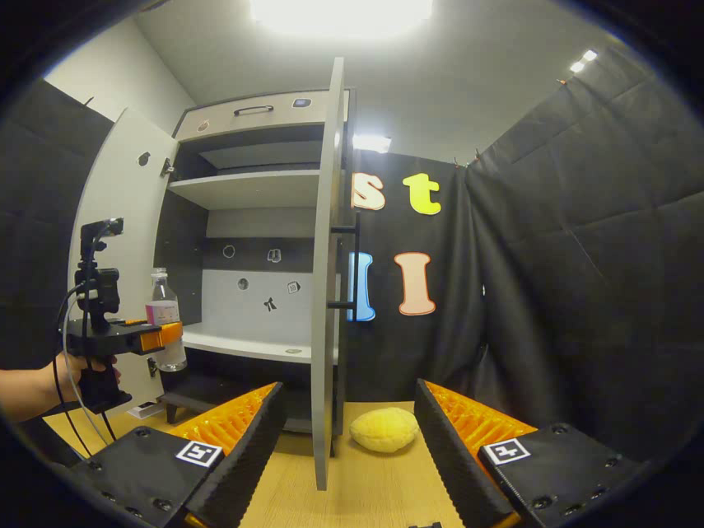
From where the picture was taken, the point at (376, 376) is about 41 in away.
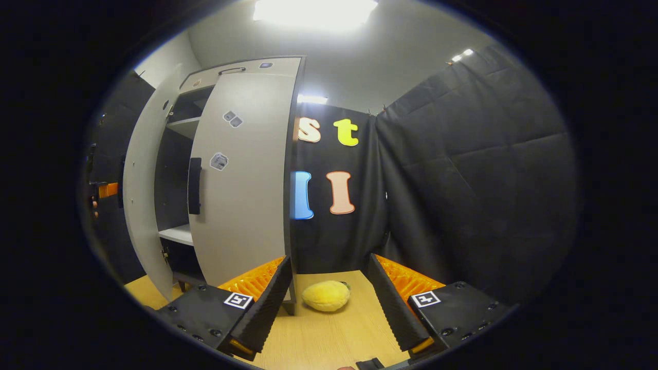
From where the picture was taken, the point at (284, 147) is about 15 in away.
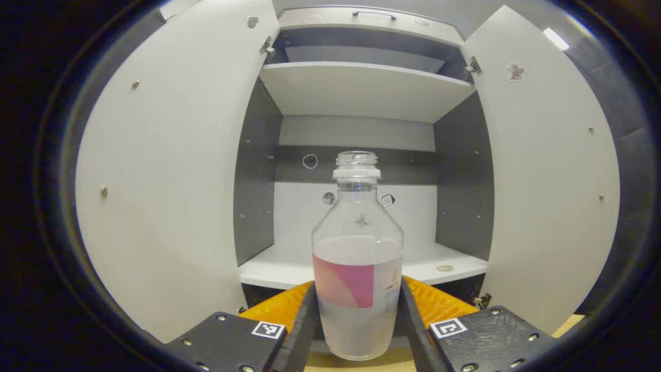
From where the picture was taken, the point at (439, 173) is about 22 in away.
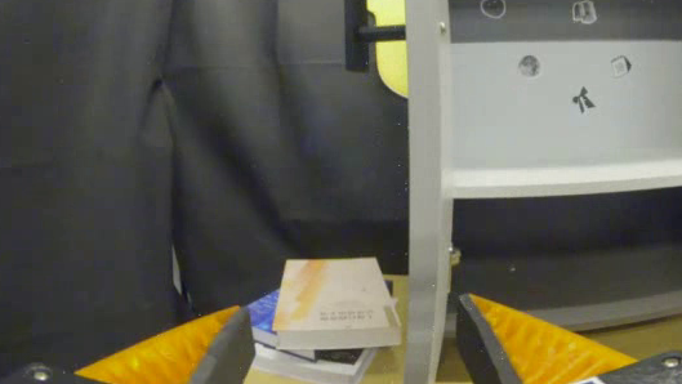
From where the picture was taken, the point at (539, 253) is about 25 in away.
